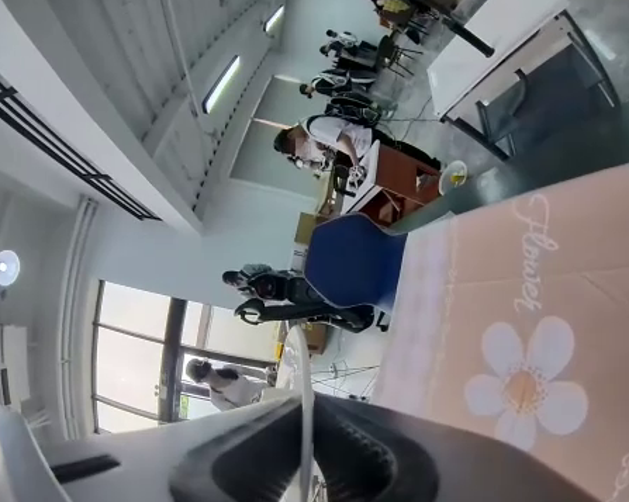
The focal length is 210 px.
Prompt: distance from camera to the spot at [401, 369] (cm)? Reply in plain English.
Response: The spot at [401, 369] is at a depth of 38.1 cm.

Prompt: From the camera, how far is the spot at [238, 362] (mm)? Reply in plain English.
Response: The distance from the camera to the spot at [238, 362] is 3354 mm.

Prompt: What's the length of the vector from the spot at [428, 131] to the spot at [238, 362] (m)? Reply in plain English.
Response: Measured in 3D, the distance from the spot at [428, 131] to the spot at [238, 362] is 4.373 m.

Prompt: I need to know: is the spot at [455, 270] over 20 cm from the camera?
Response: yes

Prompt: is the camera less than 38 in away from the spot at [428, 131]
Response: no

